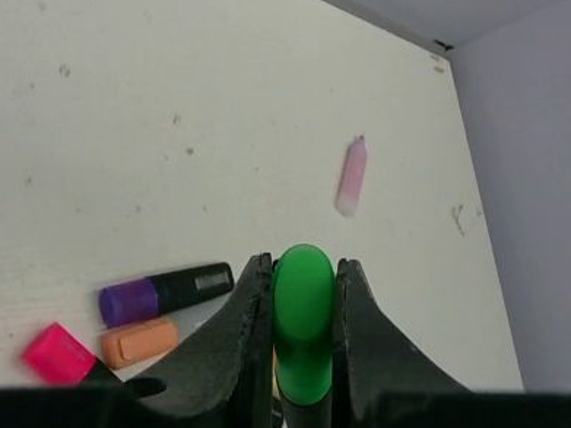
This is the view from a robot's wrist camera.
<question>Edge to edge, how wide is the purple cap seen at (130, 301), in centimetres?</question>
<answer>about 2.4 cm</answer>
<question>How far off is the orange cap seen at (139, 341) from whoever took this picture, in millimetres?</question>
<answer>about 354 mm</answer>
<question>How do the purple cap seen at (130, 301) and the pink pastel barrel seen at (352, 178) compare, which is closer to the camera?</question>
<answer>the purple cap</answer>
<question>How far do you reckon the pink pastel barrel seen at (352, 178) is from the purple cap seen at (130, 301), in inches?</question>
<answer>about 11.5 in</answer>
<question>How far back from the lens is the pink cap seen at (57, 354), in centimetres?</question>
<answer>about 31.5 cm</answer>
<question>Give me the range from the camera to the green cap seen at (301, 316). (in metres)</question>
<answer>about 0.124 m</answer>
